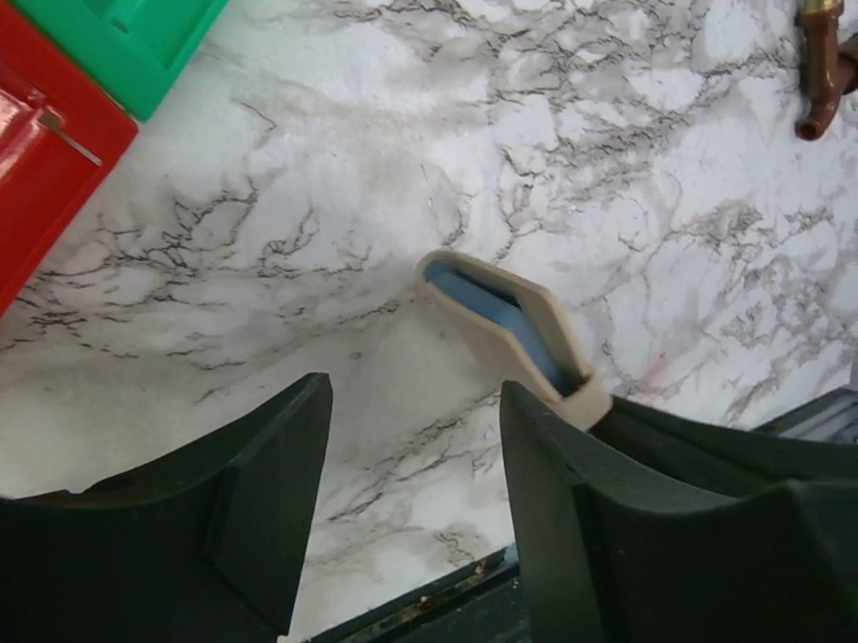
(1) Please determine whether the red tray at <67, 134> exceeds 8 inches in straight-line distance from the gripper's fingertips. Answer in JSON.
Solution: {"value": false}
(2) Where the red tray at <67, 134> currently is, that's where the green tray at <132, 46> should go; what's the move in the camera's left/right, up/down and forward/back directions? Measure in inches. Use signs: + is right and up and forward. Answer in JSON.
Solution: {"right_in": -0.7, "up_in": -0.9, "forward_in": 0.0}
